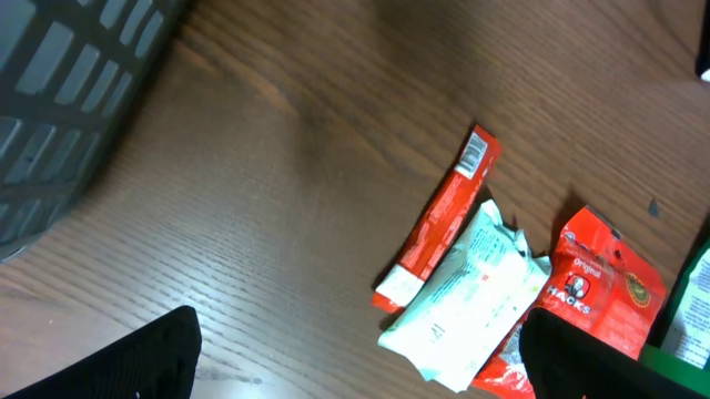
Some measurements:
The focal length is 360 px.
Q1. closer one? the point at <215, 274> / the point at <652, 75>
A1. point at <215, 274>

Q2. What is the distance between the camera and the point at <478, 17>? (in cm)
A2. 27.7

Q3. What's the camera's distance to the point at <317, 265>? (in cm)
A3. 26.3

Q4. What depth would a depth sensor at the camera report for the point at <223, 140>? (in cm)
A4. 24.6

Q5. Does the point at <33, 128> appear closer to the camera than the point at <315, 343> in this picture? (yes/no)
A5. yes

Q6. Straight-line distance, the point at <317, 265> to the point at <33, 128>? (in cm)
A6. 17.5

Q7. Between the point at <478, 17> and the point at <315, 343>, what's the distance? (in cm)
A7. 27.7

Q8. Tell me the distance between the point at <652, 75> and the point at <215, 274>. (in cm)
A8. 39.4

